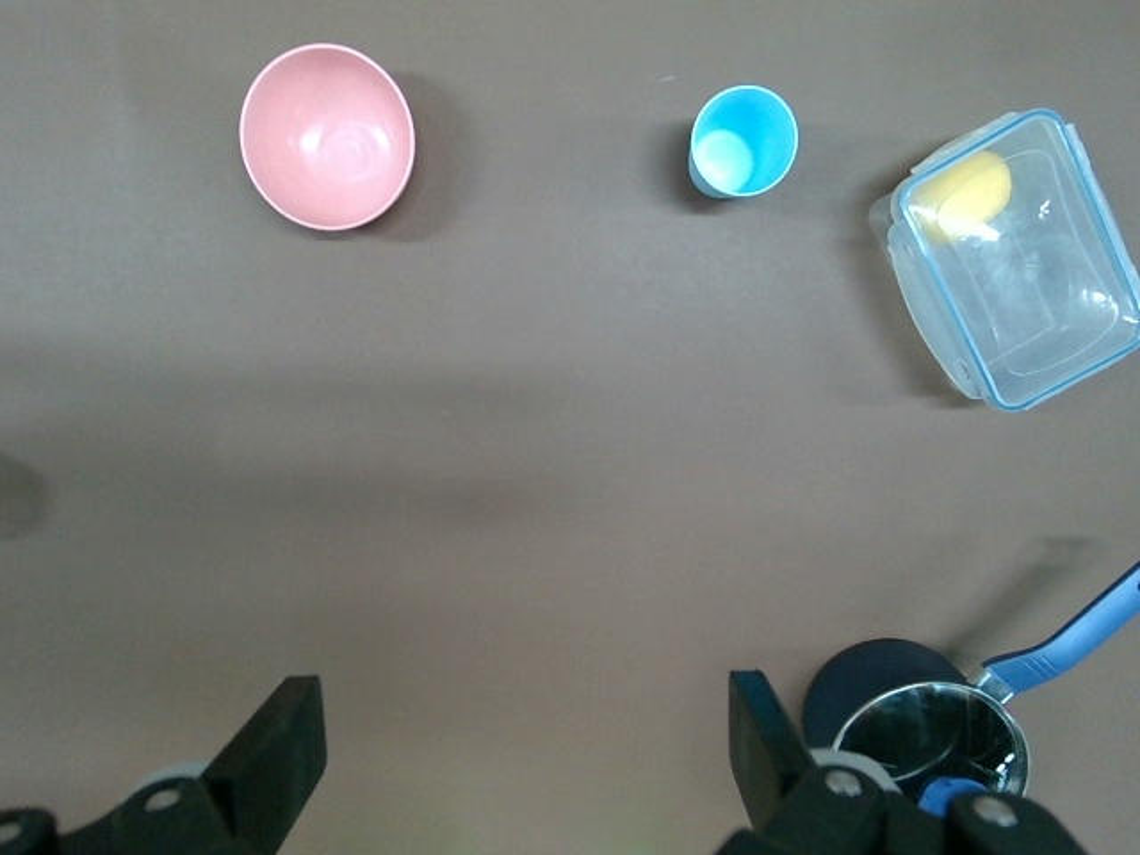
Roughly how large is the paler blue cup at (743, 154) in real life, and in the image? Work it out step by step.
Actual size ≈ 8.2 cm
Edge pixels: (743, 86), (743, 196)
Size in pixels = 196 − 86 = 110 px
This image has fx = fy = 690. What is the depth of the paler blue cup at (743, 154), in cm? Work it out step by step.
Distance = focal length × actual size ÷ size in pixels = 690 × 8.2 ÷ 110 = 51.4 cm
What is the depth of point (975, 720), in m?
0.591
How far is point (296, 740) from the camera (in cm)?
13.5
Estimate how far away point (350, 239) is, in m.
0.582
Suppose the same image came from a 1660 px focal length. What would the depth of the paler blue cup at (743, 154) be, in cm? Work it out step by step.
Distance = focal length × actual size ÷ size in pixels = 1660 × 8.2 ÷ 110 = 123.7 cm
